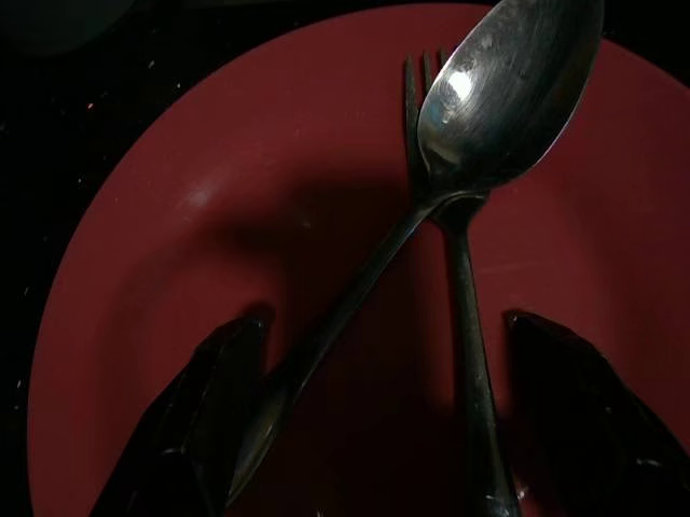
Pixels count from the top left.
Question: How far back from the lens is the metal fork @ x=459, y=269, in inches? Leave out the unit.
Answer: 4.3

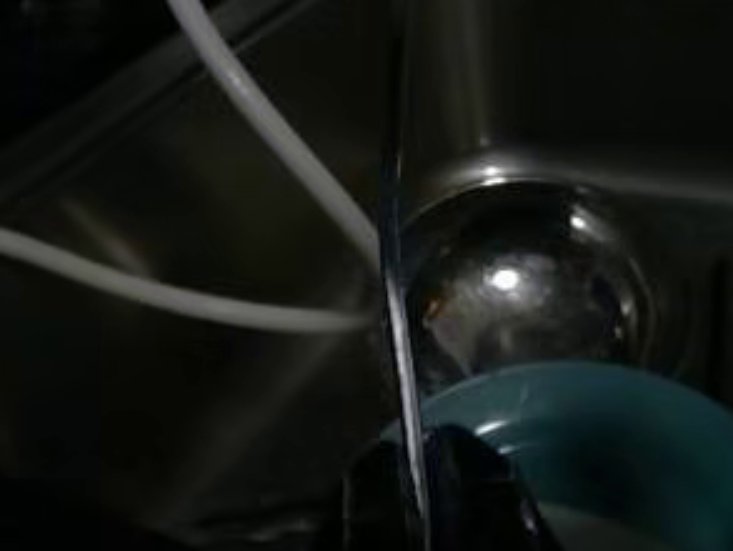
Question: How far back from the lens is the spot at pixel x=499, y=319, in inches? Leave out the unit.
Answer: 20.3

